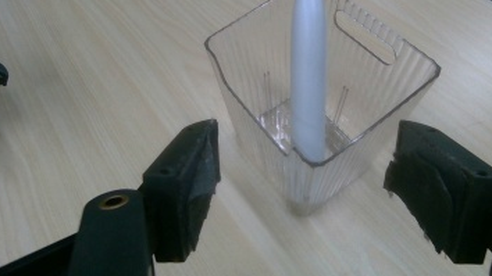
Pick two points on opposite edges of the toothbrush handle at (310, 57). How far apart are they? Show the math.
Physical size ≈ 2.2 cm
Opposite edges: (291, 57), (325, 57)
Size in the image = 325 − 291 = 34 px
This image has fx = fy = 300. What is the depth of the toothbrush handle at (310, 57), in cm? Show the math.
Depth = focal length × physical size ÷ size in the image = 300 × 2.2 ÷ 34 = 19.4 cm
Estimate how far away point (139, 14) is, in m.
0.362
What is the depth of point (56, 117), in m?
0.281
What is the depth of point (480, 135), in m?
0.271
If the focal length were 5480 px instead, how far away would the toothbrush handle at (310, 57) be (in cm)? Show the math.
Depth = focal length × physical size ÷ size in the image = 5480 × 2.2 ÷ 34 = 354.6 cm
